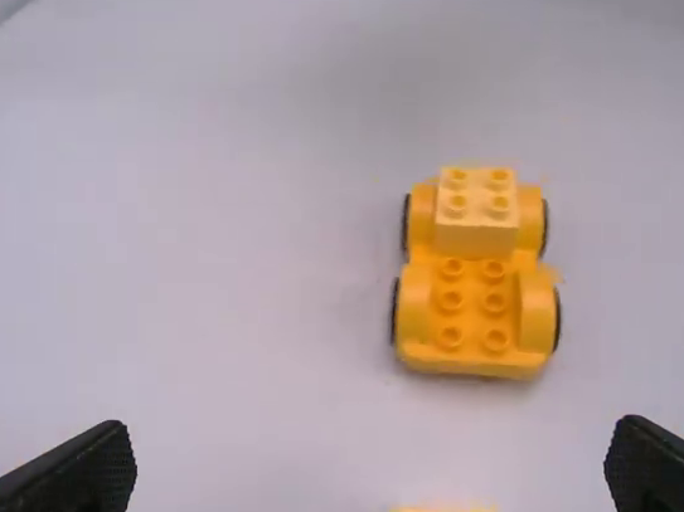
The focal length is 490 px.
How far off is the paler yellow block near (476, 219) from whoever took this picture? Use a full sentence.
The distance from the camera to the paler yellow block near (476, 219) comes out to 186 millimeters.
For this image, determine the depth of the spot at pixel (522, 263). Use a full sentence.
By my estimate, the spot at pixel (522, 263) is 191 millimeters from the camera.
From the camera's point of view, is the spot at pixel (588, 123) or the spot at pixel (188, 339) farther away? Use a full sentence.
When the spot at pixel (188, 339) and the spot at pixel (588, 123) are compared by camera distance, the farther is the spot at pixel (588, 123).
